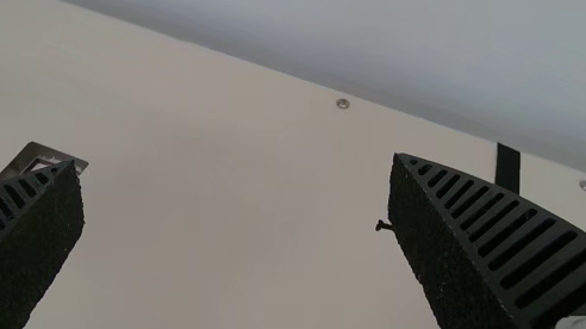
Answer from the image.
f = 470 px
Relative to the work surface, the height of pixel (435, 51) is 53 mm.
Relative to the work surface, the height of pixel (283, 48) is 0 mm.
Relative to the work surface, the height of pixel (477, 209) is 270 mm.
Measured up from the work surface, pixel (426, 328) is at 0 mm.
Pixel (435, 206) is 266 mm above the work surface.
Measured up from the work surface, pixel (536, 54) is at 82 mm.
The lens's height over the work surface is 342 mm.
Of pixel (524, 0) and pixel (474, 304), pixel (524, 0) is lower.
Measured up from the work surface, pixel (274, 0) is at 56 mm.
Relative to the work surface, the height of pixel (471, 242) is 272 mm.
